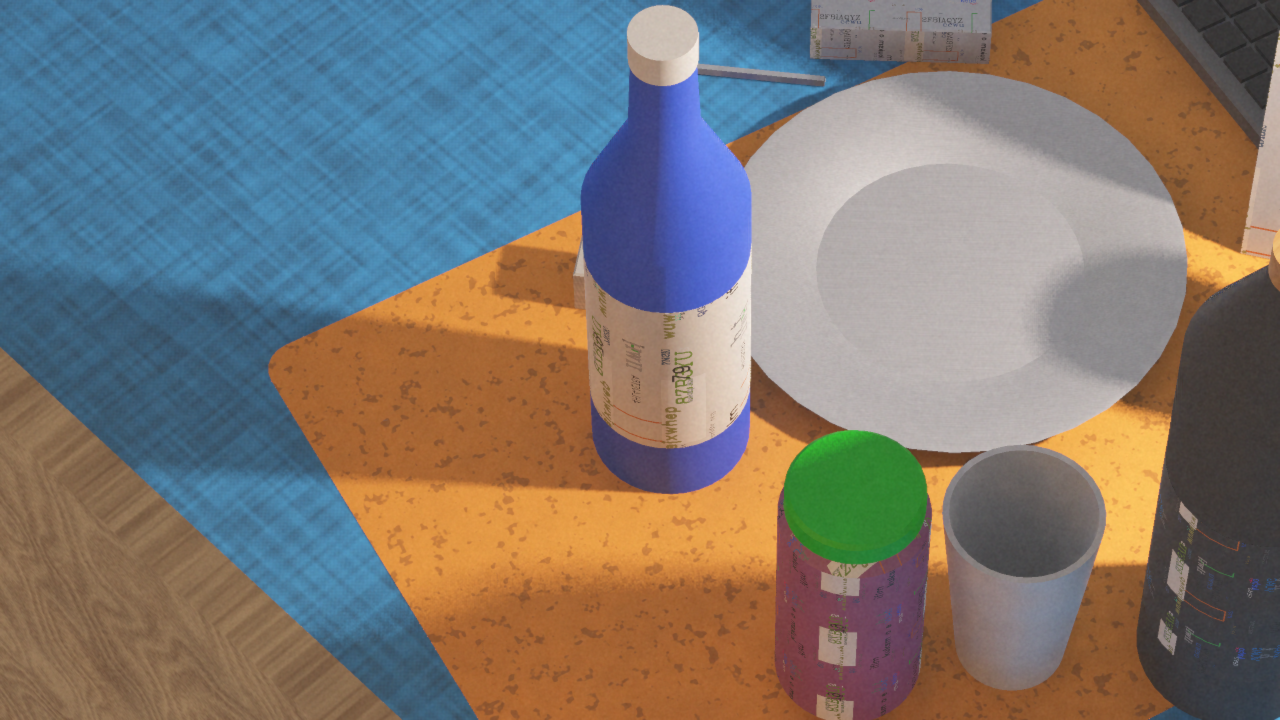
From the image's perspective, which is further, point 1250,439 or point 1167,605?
point 1167,605

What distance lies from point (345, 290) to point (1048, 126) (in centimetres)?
36.1

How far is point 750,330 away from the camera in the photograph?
6.214 ft

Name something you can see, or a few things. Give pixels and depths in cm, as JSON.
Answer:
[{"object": "bottle", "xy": [667, 276], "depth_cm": 179.7}, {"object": "jar", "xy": [851, 575], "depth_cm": 176.0}]

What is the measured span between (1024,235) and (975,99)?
0.08m

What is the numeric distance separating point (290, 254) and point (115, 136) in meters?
0.12

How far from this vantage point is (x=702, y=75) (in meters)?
2.09

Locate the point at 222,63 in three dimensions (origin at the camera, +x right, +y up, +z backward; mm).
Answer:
(-214, 152, -2097)

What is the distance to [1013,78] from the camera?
2.08 metres

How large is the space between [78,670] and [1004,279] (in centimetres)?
65.5

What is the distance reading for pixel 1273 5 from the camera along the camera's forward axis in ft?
6.84

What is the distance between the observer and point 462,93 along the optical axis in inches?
82.02

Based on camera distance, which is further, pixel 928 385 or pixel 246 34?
pixel 246 34

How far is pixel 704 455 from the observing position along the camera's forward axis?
192.2 cm

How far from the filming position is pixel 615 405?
6.227ft

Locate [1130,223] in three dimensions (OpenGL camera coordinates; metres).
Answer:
(0.242, 0.067, -2.014)

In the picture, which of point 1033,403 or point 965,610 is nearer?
point 965,610

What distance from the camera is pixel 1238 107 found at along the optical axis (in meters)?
2.05
